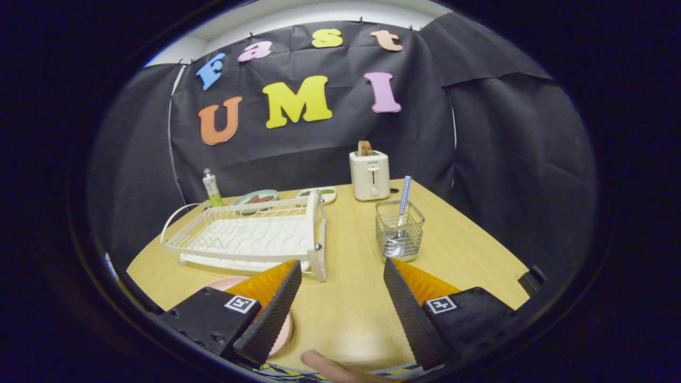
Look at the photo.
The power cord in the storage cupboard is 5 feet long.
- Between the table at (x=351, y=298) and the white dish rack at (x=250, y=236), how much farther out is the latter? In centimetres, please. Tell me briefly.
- The white dish rack at (x=250, y=236) sits 16.5 centimeters further back.
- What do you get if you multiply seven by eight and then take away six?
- You get 50, since seven times eight is 56 and 56 minus six is 50.
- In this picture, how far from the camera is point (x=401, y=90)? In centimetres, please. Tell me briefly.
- Estimated at 72.3 centimeters.
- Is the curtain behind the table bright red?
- No, it's black.
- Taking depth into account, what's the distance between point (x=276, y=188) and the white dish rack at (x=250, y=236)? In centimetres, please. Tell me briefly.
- About 52.8 centimeters, straight-line.
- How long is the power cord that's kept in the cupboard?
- 5 feet
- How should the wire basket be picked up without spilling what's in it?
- Grip it by the rim and keep it upright.
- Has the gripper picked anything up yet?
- No, its jaws are open and not holding anything.
